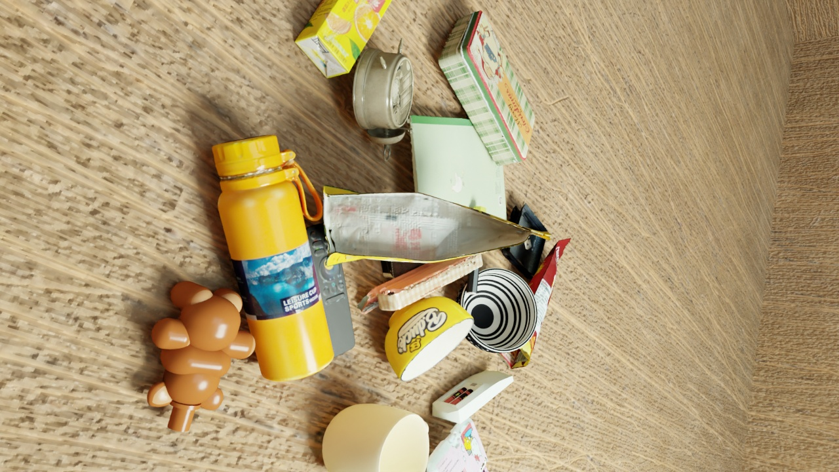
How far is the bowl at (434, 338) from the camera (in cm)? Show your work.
Opposite edges: (386, 358), (465, 310)
Actual span parallel to the image plane: about 11.6 cm
Span in pixels = sqrt((465 - 386)^2 + (358 - 310)^2) = 92 px
Focal length: about 600 px
Distance from the camera = focal length * actual span / span in pixels = 600 * 11.6 / 92 = 75.7 cm
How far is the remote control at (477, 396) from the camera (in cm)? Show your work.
Opposite edges: (440, 418), (501, 372)
Actual span parallel to the image plane: about 11.1 cm
Span in pixels = sqrt((501 - 440)^2 + (418 - 372)^2) = 76 px
Distance from the camera = focal length * actual span / span in pixels = 600 * 11.1 / 76 = 87.6 cm
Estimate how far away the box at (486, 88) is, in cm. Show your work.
Opposite edges: (454, 24), (523, 160)
Actual span parallel to the image plane: about 22.2 cm
Span in pixels = sqrt((523 - 454)^2 + (160 - 24)^2) = 153 px
Distance from the camera = focal length * actual span / span in pixels = 600 * 22.2 / 153 = 87.1 cm
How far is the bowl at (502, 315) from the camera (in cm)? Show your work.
Opposite edges: (497, 268), (497, 353)
Actual span parallel to the image plane: about 12.3 cm
Span in pixels = 353 - 268 = 85 px
Distance from the camera = focal length * actual span / span in pixels = 600 * 12.3 / 85 = 86.8 cm
